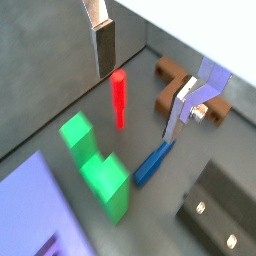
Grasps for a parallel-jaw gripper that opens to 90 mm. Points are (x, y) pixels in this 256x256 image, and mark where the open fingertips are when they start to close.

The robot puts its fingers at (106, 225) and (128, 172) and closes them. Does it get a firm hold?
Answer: Yes

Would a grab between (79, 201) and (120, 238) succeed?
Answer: No

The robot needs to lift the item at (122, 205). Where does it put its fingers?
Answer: [[93, 209], [126, 171]]

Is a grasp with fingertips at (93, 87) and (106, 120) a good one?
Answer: No

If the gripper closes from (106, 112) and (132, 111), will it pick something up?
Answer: No

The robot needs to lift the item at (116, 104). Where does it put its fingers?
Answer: [[106, 95], [131, 93]]

